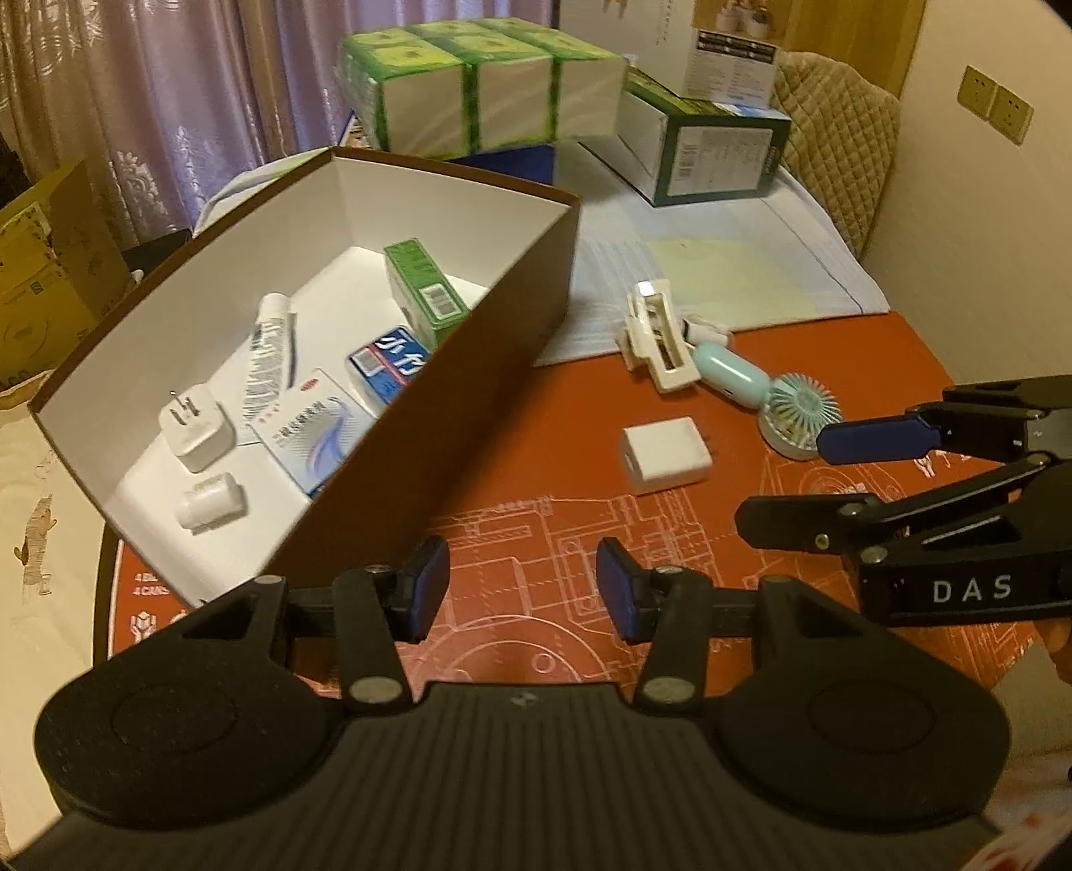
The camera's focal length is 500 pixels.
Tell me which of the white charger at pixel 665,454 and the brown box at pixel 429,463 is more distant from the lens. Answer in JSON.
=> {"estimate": "white charger"}
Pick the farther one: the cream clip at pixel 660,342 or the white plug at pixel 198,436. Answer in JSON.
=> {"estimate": "cream clip"}
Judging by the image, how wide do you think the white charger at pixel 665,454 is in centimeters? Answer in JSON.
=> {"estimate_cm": 5.6}
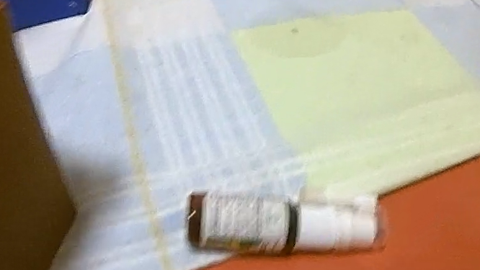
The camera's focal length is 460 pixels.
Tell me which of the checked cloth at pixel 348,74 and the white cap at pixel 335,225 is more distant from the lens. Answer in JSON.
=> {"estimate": "checked cloth"}
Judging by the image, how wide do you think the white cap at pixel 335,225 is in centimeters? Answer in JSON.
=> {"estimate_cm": 2.1}
